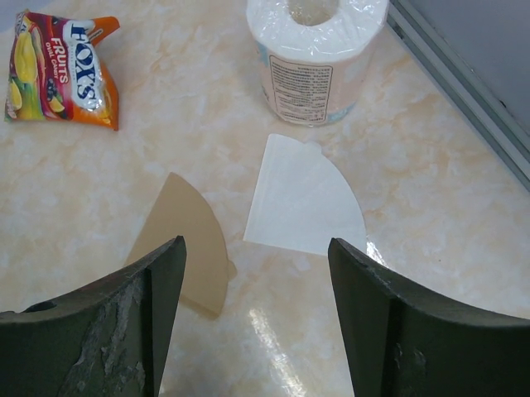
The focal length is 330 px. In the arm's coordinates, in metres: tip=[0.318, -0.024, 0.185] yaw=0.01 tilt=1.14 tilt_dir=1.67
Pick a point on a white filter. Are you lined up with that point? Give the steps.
White filter: at (304, 203)
Spot straight below the gripper: (291, 267)
Error right in the picture ≈ 0.014 m
Error up in the picture ≈ 0.063 m
Picture right, in the arm's axes = (cos(yaw), sin(yaw)) = (cos(0.01), sin(0.01)) = (1.000, 0.010)
Picture up, in the arm's axes = (-sin(yaw), cos(yaw)) = (-0.010, 1.000)
Move = error right · picture right + error up · picture up = 0.014 · (1.000, 0.010) + 0.063 · (-0.010, 1.000) = (0.013, 0.063) m
Target = tip + move = (0.318, -0.024) + (0.013, 0.063) = (0.331, 0.039) m
Length of the move = √(0.013² + 0.063²) = 0.064 m
Lined up (within 0.02 m)? 0.064 ≥ 0.02, so no
